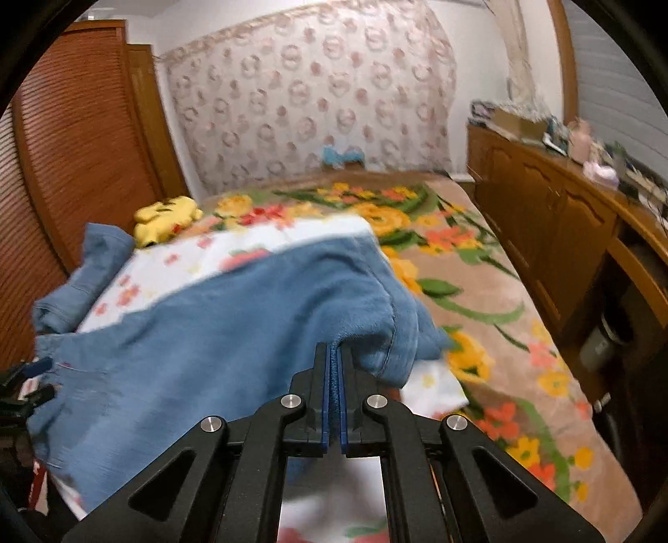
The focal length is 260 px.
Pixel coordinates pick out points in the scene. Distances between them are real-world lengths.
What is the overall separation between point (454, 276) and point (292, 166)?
1553mm

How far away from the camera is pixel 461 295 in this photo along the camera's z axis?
51.5cm

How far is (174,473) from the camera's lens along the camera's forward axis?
5.0 cm

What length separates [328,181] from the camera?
3.718ft

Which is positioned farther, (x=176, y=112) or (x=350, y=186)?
(x=176, y=112)

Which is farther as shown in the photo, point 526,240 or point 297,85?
point 297,85

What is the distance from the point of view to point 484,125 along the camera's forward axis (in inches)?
44.95

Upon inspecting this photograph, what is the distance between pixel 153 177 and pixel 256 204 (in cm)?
59.8

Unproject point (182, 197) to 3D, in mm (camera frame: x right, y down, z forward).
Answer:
(-659, -421, 999)

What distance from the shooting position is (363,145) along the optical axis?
62.22 inches

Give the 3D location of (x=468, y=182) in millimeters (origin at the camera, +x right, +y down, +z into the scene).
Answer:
(936, -715, 1444)

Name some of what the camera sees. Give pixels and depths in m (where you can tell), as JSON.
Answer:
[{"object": "yellow plush toy", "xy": [166, 217], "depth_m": 0.892}, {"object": "jeans", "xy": [208, 334]}, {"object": "floral blanket", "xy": [479, 313], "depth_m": 0.471}]

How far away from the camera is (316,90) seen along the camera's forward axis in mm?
1364

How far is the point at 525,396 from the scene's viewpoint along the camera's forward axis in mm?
322

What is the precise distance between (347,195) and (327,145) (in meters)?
0.905

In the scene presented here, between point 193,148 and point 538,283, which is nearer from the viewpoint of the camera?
point 538,283

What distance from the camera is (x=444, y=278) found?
1.844 feet

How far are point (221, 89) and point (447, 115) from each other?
159.4 cm
